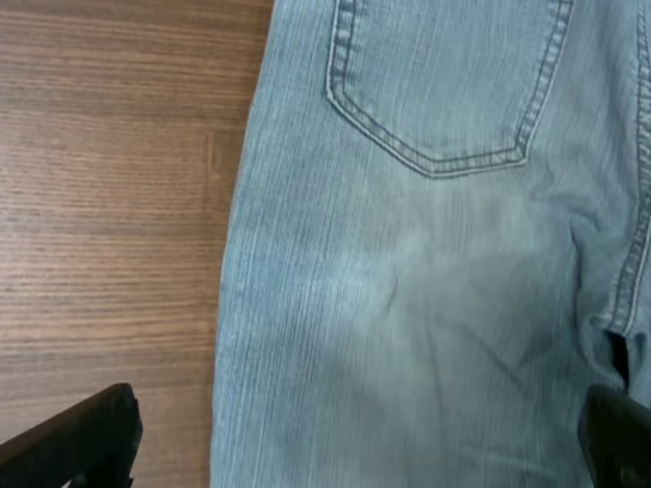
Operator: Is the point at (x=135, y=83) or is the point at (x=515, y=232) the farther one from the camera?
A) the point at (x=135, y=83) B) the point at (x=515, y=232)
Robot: B
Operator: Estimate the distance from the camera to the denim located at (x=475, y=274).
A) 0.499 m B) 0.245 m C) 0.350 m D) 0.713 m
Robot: B
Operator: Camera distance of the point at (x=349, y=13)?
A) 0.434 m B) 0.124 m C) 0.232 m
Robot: C
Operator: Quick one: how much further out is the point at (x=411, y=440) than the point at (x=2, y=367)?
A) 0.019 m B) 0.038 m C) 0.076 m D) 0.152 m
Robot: B
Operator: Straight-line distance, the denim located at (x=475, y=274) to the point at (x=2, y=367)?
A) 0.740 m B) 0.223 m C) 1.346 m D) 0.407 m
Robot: B
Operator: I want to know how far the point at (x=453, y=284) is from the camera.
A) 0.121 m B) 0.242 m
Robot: B
